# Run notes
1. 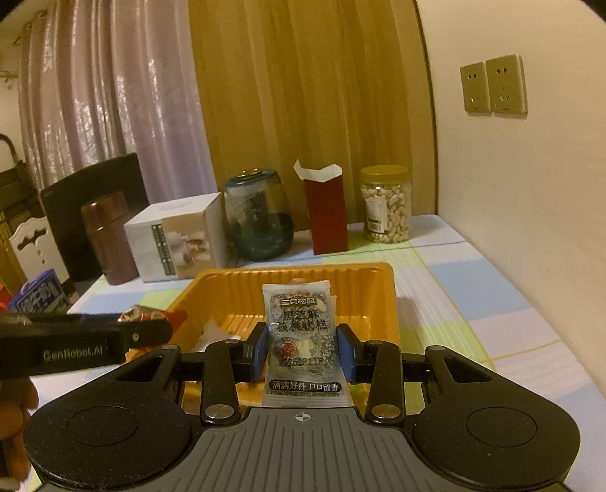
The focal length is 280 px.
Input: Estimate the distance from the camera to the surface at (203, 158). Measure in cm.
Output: 140.9 centimeters
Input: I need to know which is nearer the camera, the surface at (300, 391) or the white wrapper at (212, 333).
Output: The surface at (300, 391)
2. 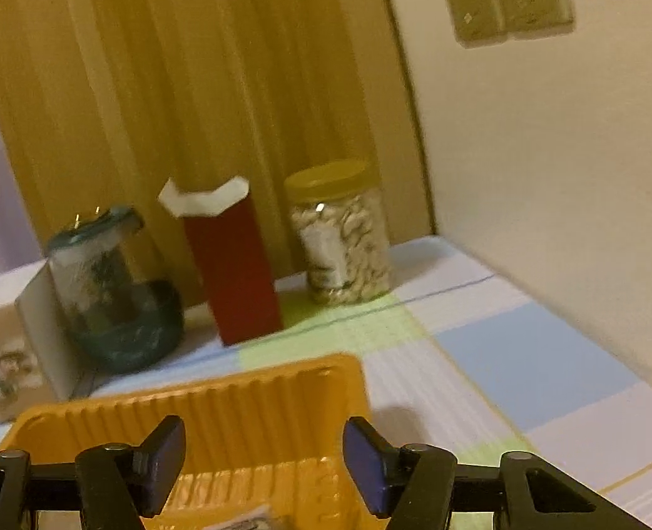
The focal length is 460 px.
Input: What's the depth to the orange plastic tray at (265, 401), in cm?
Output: 30.0 centimeters
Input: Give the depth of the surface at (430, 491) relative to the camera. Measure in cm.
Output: 7.6 centimeters
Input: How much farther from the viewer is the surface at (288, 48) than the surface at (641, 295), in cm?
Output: 23.5 centimeters
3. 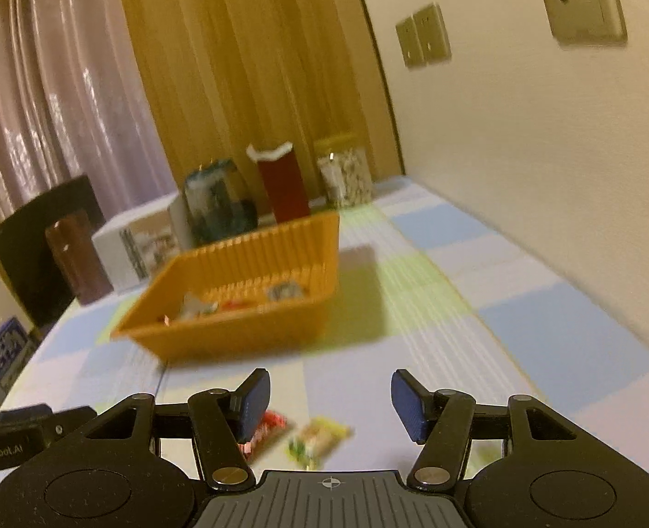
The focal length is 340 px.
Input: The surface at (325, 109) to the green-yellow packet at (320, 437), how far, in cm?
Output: 67.1 centimeters
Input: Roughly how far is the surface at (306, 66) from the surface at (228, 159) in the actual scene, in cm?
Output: 26.8 centimeters
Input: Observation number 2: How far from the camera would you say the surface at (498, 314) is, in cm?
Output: 43.0 centimeters
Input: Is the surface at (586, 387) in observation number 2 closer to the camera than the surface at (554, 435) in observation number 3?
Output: No
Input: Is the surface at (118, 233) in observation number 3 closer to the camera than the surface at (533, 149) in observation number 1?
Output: No
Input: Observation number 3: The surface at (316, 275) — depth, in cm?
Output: 47.6 centimeters
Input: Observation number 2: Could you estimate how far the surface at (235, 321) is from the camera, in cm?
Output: 47.1 centimeters
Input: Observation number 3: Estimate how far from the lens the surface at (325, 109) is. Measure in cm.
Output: 71.0 centimeters
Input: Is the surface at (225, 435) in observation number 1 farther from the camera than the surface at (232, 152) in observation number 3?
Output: No
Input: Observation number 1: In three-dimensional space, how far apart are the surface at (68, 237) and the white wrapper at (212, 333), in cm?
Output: 85.1 centimeters
